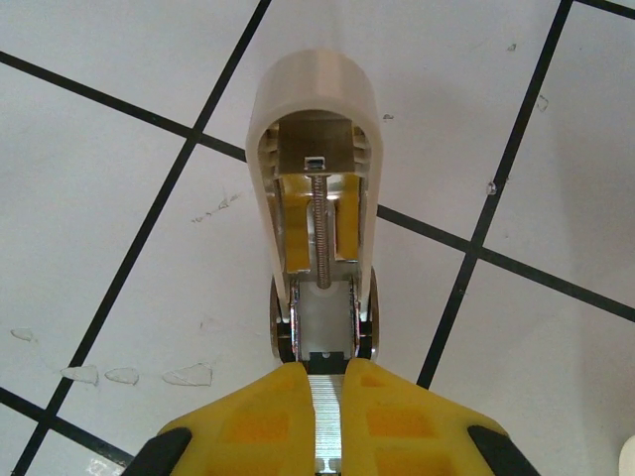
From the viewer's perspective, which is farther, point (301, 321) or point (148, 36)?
point (148, 36)

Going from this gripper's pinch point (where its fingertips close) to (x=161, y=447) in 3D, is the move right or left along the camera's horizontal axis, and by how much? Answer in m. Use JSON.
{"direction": "left", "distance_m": 0.026}

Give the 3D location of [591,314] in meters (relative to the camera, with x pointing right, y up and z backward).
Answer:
(0.083, -0.022, -0.118)

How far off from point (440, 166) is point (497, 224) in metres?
0.026

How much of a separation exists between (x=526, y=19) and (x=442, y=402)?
13.6 cm

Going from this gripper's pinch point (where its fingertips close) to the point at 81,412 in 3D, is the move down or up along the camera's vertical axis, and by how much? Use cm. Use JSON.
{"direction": "down", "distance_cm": 1.8}

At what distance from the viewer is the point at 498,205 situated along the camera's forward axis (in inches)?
4.92

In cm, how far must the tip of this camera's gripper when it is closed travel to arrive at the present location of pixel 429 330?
4.2

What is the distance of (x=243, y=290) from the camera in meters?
0.123

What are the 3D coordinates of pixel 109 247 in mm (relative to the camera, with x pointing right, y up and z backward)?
(-68, -2, -128)

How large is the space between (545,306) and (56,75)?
184mm

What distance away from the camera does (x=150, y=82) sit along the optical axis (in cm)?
13.8

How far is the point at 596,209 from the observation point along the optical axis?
4.87 inches

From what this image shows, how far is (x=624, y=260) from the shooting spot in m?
0.120

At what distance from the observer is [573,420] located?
0.113 meters

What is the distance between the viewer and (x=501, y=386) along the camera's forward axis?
11.5 cm

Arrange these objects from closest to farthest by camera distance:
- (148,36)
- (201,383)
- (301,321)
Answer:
1. (301,321)
2. (201,383)
3. (148,36)

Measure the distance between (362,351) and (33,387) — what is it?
0.339 feet

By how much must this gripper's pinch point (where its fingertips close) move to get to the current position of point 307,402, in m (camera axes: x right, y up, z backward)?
(-0.004, 0.005, 0.021)

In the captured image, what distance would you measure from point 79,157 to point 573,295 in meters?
0.168

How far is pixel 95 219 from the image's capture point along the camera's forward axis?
0.425 ft

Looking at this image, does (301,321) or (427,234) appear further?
(427,234)

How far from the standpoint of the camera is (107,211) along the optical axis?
130 millimetres

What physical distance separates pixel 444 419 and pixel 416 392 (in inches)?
0.40

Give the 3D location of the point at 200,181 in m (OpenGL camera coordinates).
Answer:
(-0.039, 0.020, -0.131)

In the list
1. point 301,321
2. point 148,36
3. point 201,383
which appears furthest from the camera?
point 148,36
